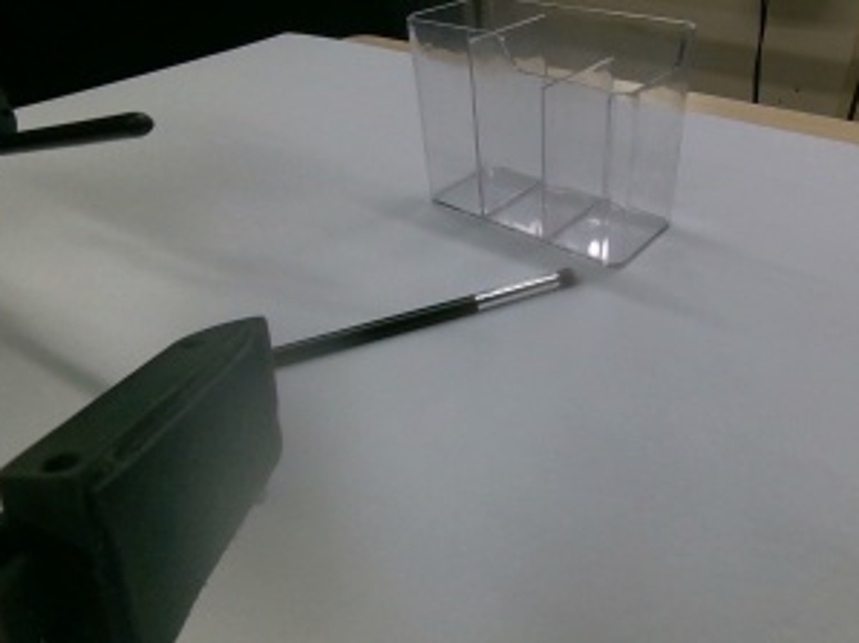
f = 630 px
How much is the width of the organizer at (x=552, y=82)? 5.2 in
